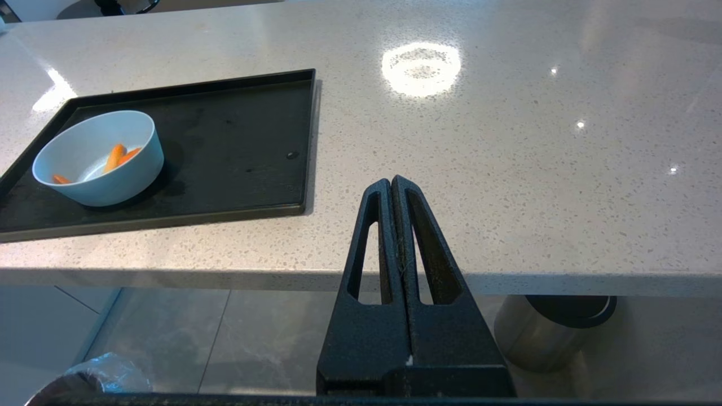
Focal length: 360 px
As seen in the photo, which lies farther from the camera: the tray at pixel [237, 141] or the trash bin at pixel [104, 376]?
trash bin
Give me the depth of the point at [248, 281]. Measure in cm. Leave out the unit.
31.5
How far is the point at [572, 80] from me, looking through this camera? Measure in cm. Leave out the unit.
43.4
